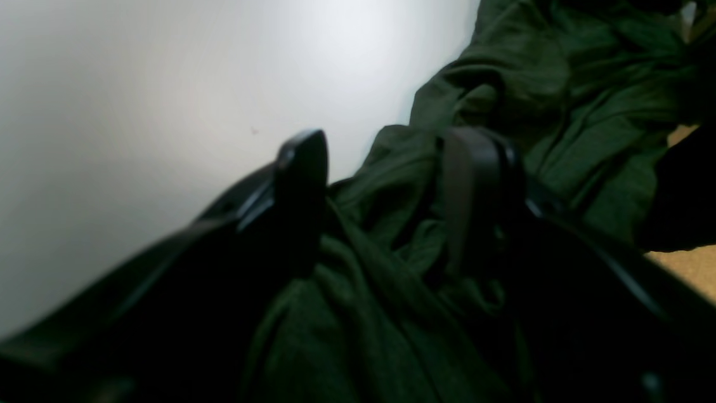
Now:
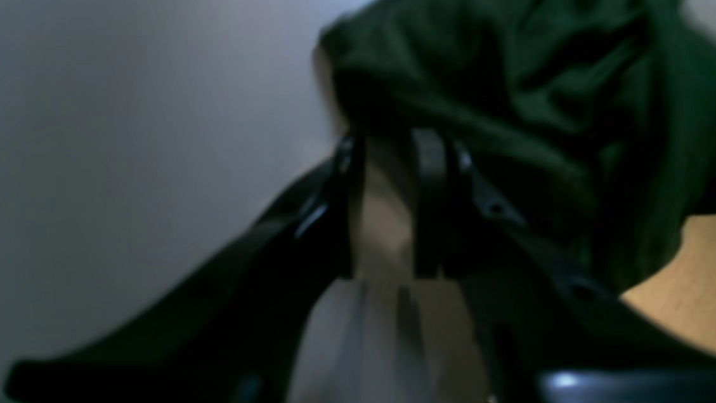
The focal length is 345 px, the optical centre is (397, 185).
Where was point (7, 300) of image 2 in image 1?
out of view
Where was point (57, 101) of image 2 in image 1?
out of view
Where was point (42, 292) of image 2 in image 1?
out of view
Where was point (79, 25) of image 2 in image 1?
out of view
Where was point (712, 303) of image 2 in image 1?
out of view
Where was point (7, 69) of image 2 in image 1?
out of view
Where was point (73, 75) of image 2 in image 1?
out of view
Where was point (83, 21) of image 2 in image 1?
out of view
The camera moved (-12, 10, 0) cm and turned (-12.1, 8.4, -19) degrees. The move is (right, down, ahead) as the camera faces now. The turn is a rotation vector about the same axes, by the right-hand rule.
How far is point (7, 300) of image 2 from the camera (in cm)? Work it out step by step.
Match in image 1: out of view, so can't triangulate
Depth by eye: about 13.1 cm
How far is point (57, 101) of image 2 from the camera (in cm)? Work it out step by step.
Match in image 1: out of view, so can't triangulate
Depth by eye: about 14.2 cm
